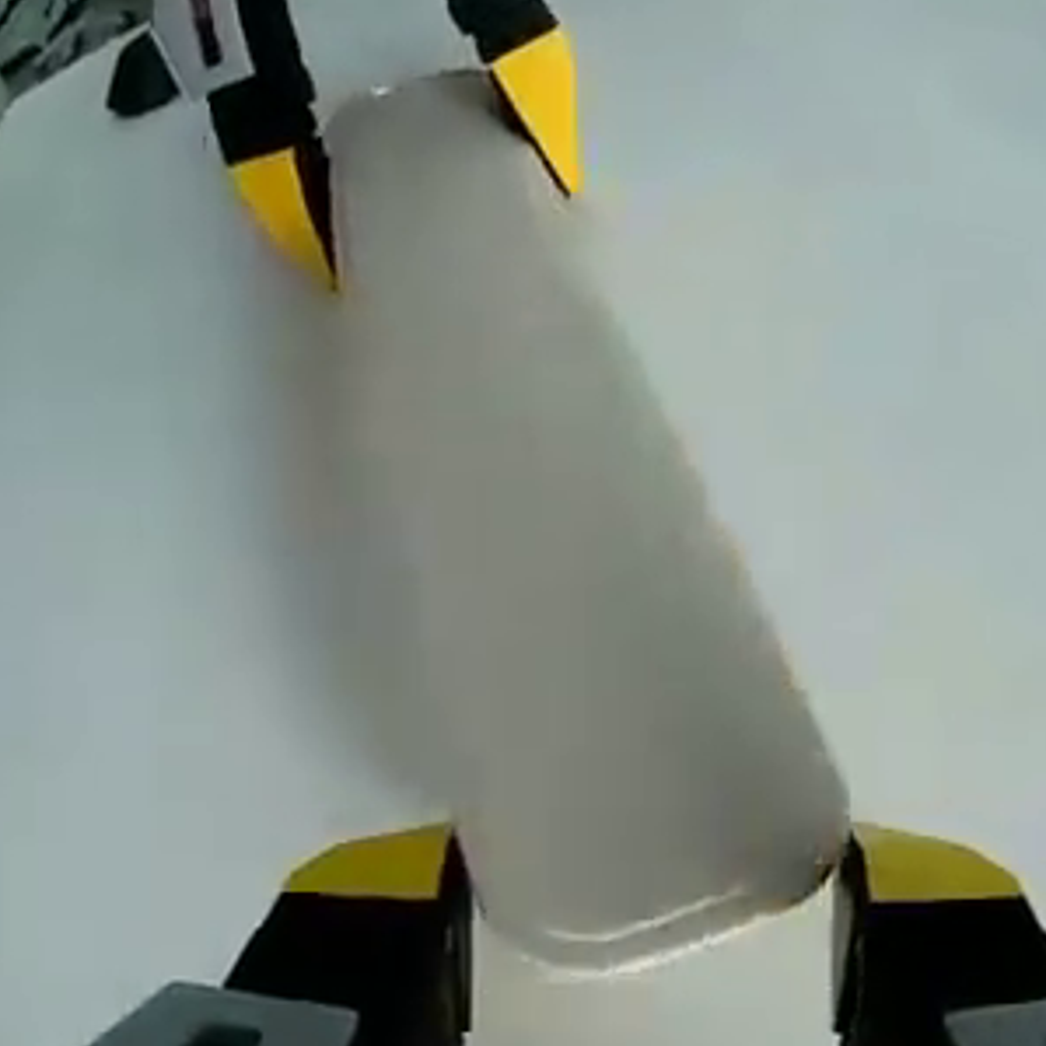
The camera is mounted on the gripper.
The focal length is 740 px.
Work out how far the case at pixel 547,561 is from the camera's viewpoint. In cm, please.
12
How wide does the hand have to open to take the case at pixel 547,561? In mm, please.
53
